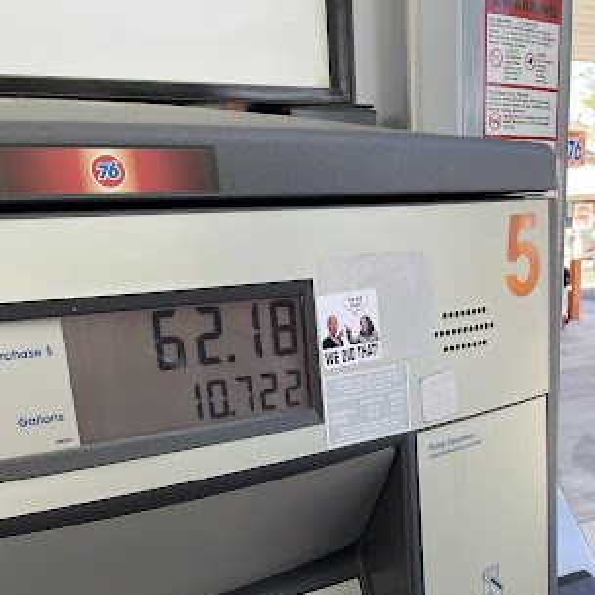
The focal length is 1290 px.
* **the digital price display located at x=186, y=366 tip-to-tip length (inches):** 7
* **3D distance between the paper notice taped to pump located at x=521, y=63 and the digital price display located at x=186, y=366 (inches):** 21
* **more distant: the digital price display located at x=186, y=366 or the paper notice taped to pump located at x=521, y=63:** paper notice taped to pump
